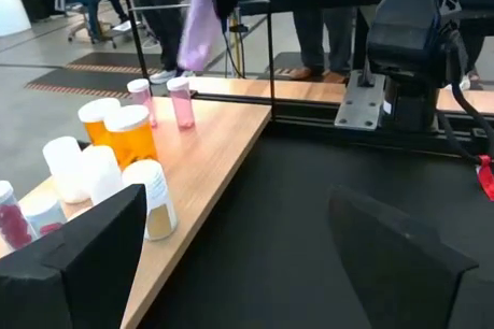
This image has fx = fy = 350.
Operator: Nudging the white cap seen at (99, 108) so it sits nearer the image's vertical centre line means moving it which way, right or left?
Robot: right
Operator: Splitting the photo down the middle, which half would be safe to throw away if the white cap seen at (99, 108) is needed, left or right?
Robot: right
Operator: Which side, left or right, should the arm veer to deliberately nudge the small translucent pink plastic bottle seen at (137, 86)?
Robot: left
Operator: If the robot grabbed at the view's centre and missed the small translucent pink plastic bottle seen at (137, 86), on which side of the small translucent pink plastic bottle seen at (137, 86) did that attempt land, left or right?
Robot: right
